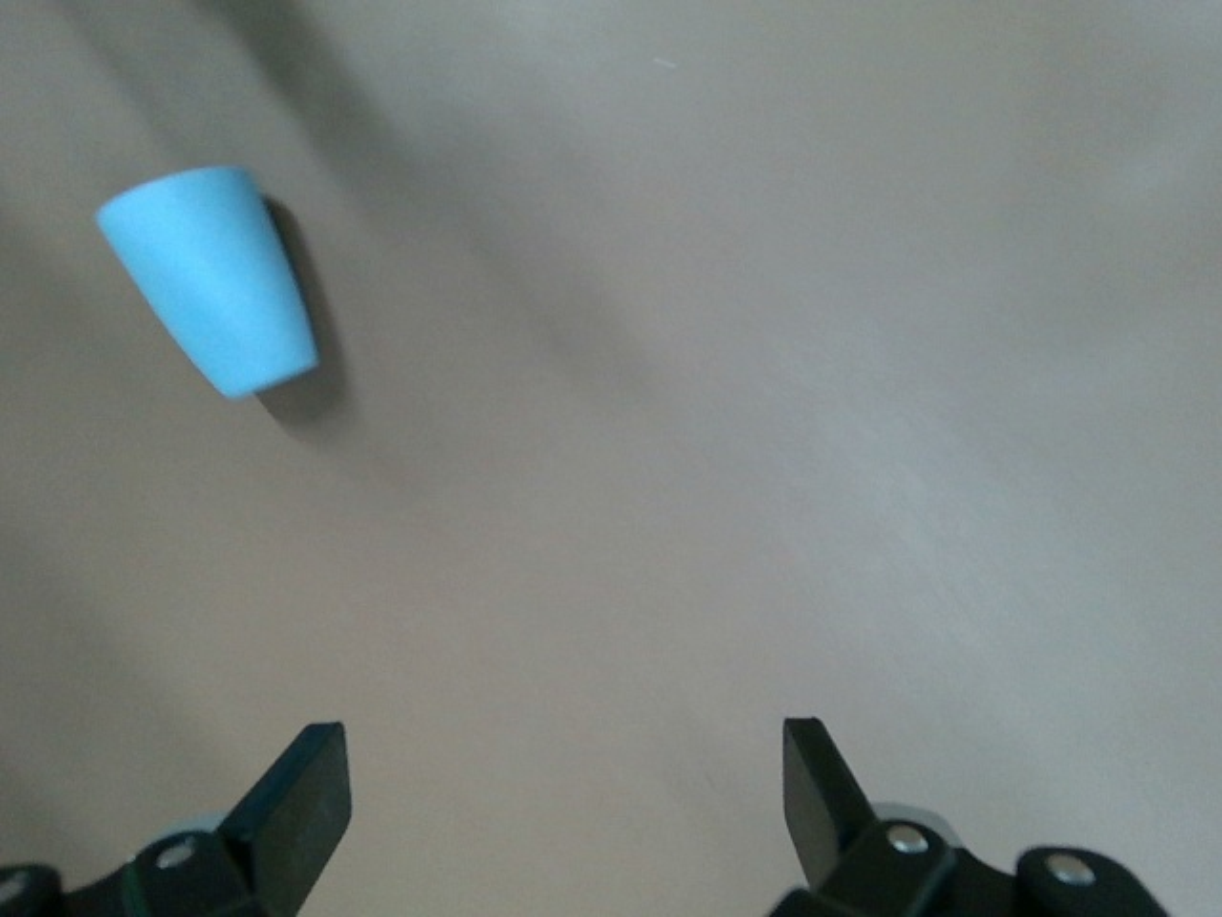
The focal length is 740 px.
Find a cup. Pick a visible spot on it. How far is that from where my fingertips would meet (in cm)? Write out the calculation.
Where the fingertips would meet: pixel (567, 730), depth ≈ 16.4 cm
Cup: pixel (212, 281), depth ≈ 38.3 cm
Ahead = object depth - fingertip depth = 38.3 - 16.4 = 21.9 cm
Right of the fingertips ≈ -19.9 cm
Down from the fingertips ≈ -15.4 cm
Distance = √(ahead² + right² + down²) = √(21.9² + (-19.9)² + (-15.4)²) = 33.4 cm
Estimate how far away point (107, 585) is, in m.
0.495
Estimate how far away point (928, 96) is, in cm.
37.4
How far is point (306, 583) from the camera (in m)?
0.476
